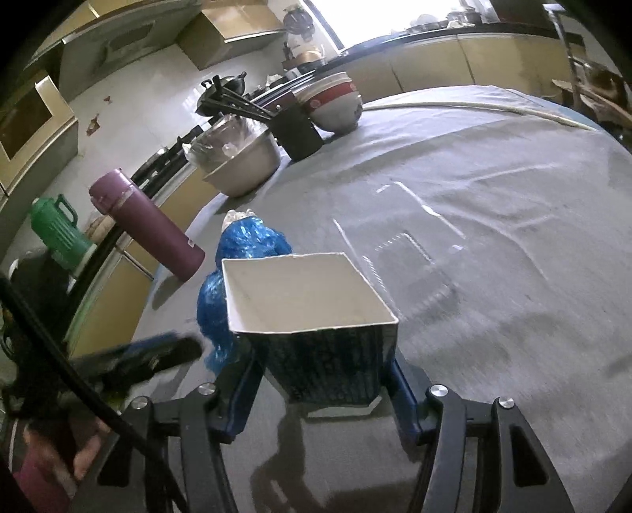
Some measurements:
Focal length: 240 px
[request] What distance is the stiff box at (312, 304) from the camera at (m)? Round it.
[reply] Approximately 0.08 m.
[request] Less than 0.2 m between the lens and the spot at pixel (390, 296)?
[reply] Yes.
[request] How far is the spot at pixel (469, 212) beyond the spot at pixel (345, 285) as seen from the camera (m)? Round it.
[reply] Approximately 0.07 m.
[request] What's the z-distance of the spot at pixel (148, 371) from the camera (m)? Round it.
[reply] Approximately 0.11 m.
